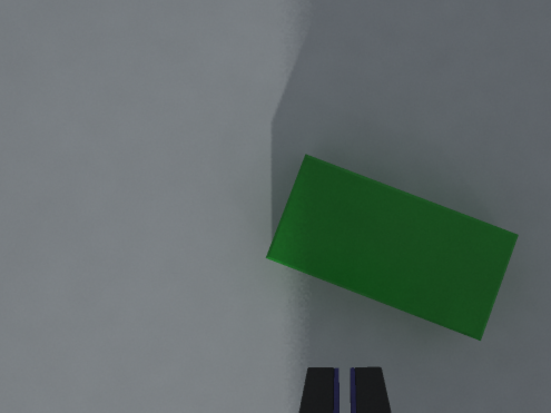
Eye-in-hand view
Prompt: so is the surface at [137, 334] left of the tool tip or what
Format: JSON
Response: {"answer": true}

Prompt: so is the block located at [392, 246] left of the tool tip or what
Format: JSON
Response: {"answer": false}

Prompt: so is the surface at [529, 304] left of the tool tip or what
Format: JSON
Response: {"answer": false}

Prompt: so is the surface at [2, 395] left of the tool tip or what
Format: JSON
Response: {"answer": true}

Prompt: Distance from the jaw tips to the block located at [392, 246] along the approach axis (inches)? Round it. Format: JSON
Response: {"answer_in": 4}

